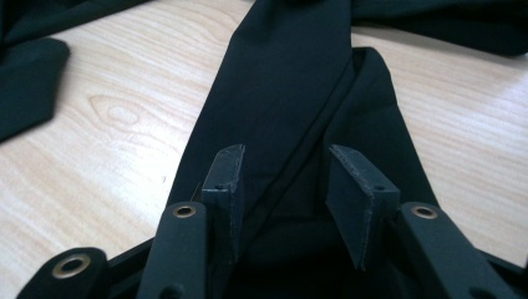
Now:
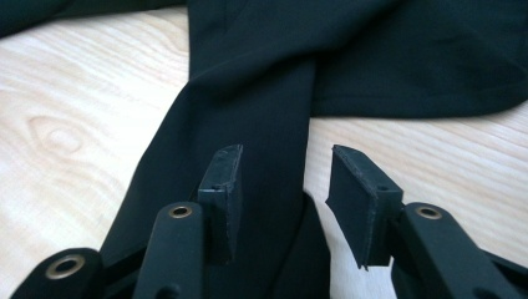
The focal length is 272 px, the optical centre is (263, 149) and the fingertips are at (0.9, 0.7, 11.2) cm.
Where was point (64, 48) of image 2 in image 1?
[112, 38]
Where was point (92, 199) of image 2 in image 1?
[154, 163]
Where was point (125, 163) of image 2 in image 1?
[180, 133]
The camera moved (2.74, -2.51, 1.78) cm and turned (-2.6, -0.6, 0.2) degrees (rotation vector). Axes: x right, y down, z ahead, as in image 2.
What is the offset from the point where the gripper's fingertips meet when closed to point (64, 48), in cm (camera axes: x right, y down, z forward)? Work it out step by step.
Same point in image 1: (112, 38)
Lens distortion: small
Without the rotation = (112, 38) rotated by (2.6, 0.6, -0.2) degrees = (112, 25)
Parallax in x = 112 − 64 = 48 px
Pixels from centre = 112 − 263 = -151 px
Depth = (focal length × move right − pixels from centre × move ahead) / parallax = (272 × 2.74 − (-151) × 1.78) / 48 = (745.28 − (-268.78)) / 48 = 1014.06 / 48 = 21.1 cm
Right of the camera ≈ -15.7 cm
Down from the camera ≈ -7.9 cm
Offset = (right, down, depth) − fingertips = (-15.7, -7.9, 21.1) − (0.9, 0.7, 11.2) = (-16.6, -8.6, 9.9) cm
Between the fingers? no
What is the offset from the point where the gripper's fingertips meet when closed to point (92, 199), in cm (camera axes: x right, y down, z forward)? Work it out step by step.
Same point in image 1: (154, 163)
Lens distortion: small
Without the rotation = (154, 163) rotated by (2.6, 0.6, -0.2) degrees = (157, 151)
Parallax in x = 157 − 92 = 65 px
Pixels from centre = 157 − 263 = -106 px
Depth = (focal length × move right − pixels from centre × move ahead) / parallax = (272 × 2.74 − (-106) × 1.78) / 65 = (745.28 − (-188.68)) / 65 = 933.96 / 65 = 14.4 cm
Right of the camera = (x − centre x) × depth / focal length = (92 − 263) × 14.4 / 272 = -9.1 cm
Down from the camera = (y − centre y) × depth / focal length = (199 − 149) × 14.4 / 272 = 2.6 cm
Offset = (right, down, depth) − fingertips = (-9.1, 2.6, 14.4) − (0.9, 0.7, 11.2) = (-10.0, 1.9, 3.2) cm
Between the fingers? no
